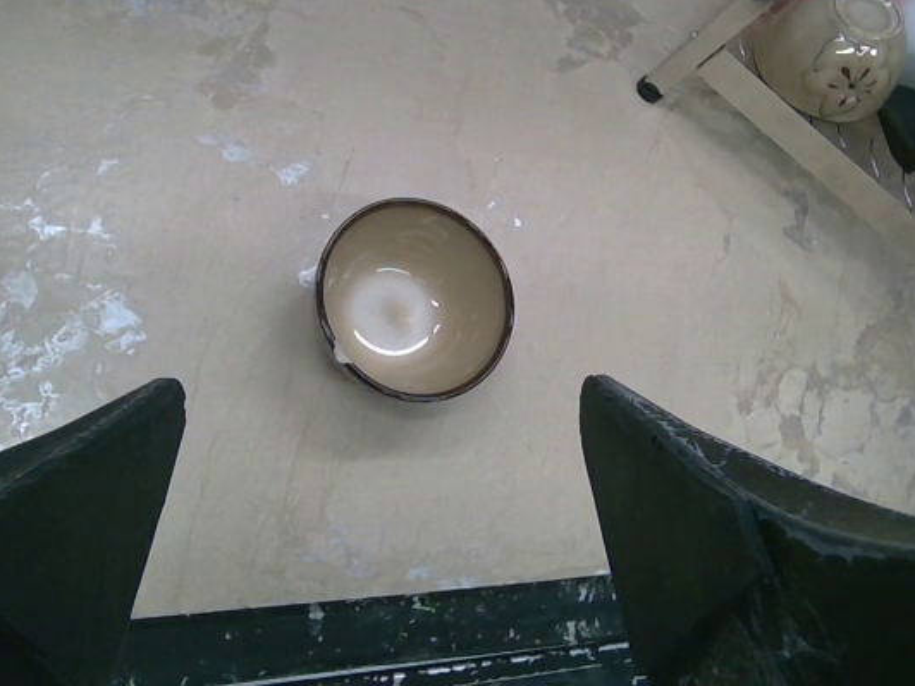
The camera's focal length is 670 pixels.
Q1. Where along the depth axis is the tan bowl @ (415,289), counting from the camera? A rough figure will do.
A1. ~41 centimeters.

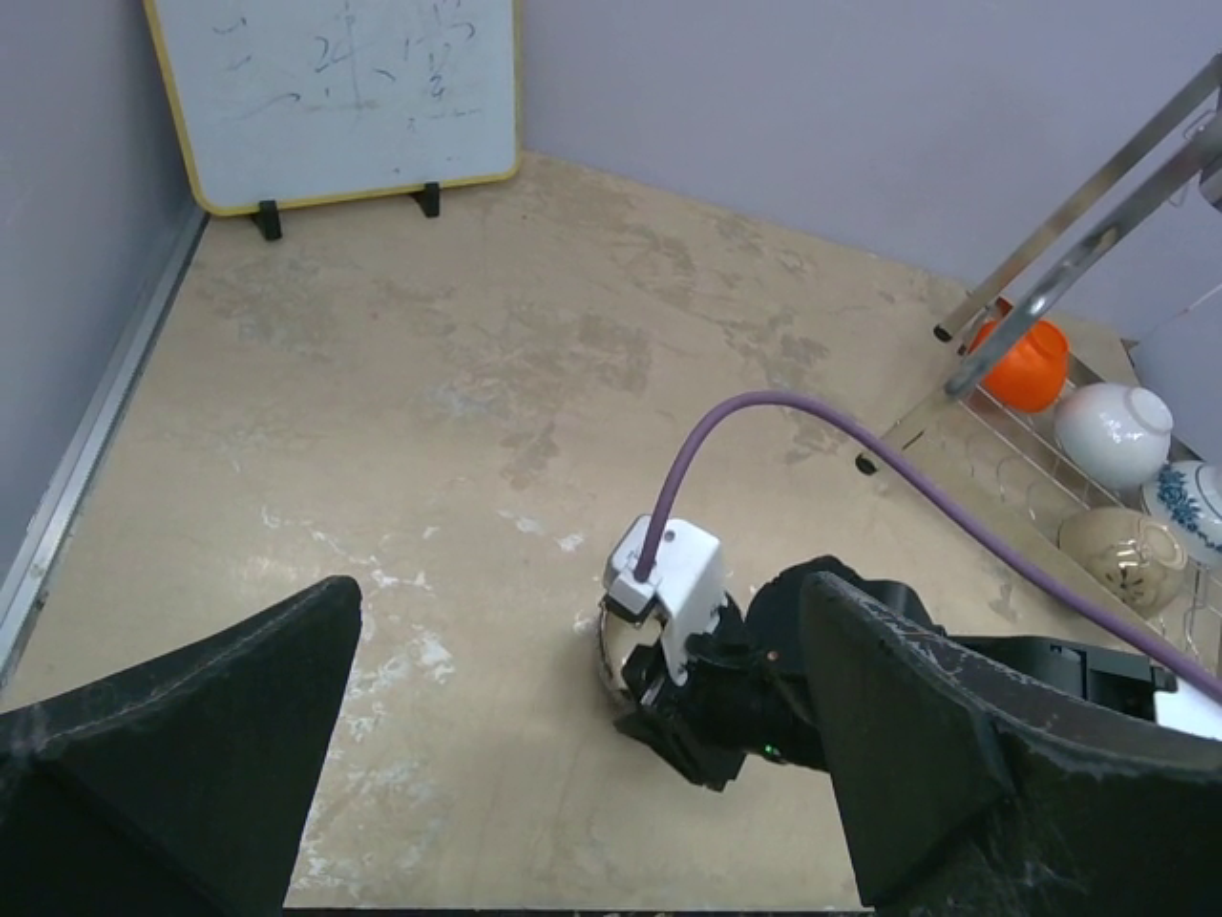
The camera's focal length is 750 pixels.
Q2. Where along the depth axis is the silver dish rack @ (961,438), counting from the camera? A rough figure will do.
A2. ~80 centimeters.

